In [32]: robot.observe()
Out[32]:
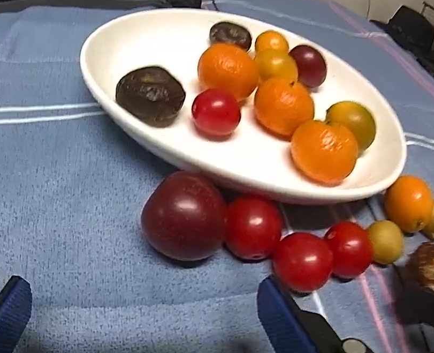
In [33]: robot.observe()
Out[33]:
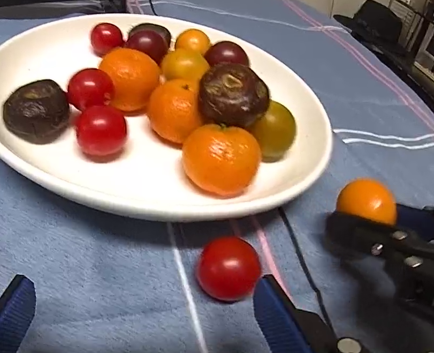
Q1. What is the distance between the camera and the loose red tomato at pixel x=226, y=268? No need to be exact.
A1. The loose red tomato at pixel x=226, y=268 sits about 0.14 m away.

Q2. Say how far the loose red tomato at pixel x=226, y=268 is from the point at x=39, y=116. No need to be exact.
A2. ~0.13 m

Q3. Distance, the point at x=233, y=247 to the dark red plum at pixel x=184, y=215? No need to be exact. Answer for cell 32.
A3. roughly 0.03 m

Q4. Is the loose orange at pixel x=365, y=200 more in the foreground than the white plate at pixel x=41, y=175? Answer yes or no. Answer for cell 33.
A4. No

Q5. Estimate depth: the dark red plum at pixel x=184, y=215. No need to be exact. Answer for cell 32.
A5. Close to 0.13 m.

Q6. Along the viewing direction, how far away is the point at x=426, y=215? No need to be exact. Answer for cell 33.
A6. Close to 0.17 m.

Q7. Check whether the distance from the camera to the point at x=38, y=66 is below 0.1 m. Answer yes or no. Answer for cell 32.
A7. No

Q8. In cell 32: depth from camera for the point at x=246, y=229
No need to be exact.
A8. It's 0.15 m away.

